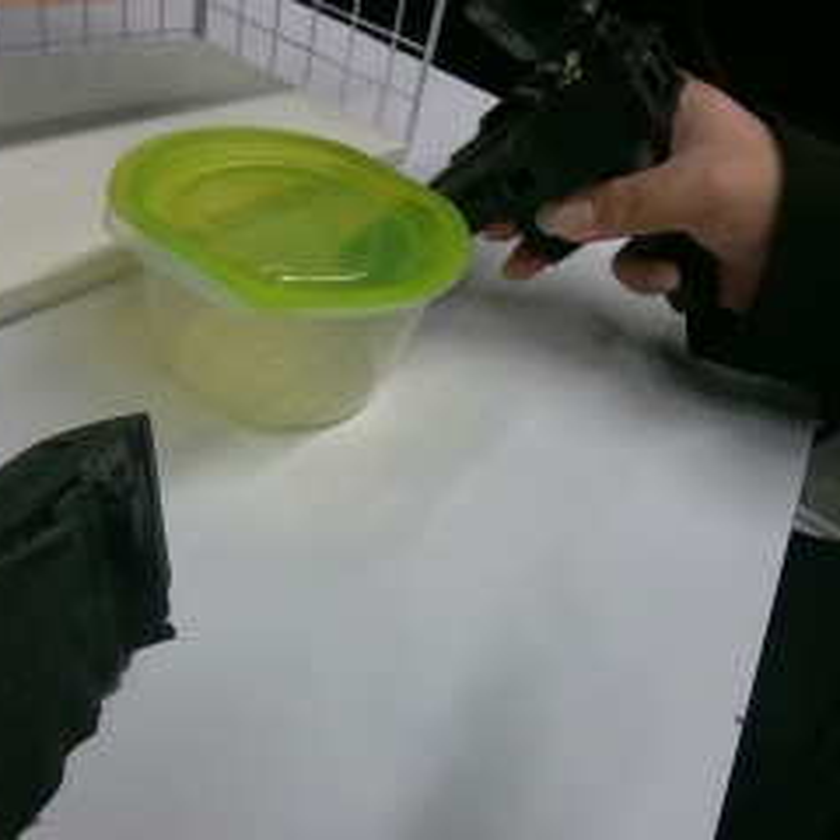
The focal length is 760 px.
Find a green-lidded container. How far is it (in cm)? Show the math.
Location: (299, 246)
Edges: (123, 154), (402, 353)
Size in the image = √((402 - 123)² + (353 - 154)²) = 343 px
Physical size ≈ 10.2 cm
Distance from the camera = focal length × physical size / size in the image = 760 × 10.2 / 343 = 22.6 cm
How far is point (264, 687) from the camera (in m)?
0.179
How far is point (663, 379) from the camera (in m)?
0.338
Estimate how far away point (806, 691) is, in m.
0.307
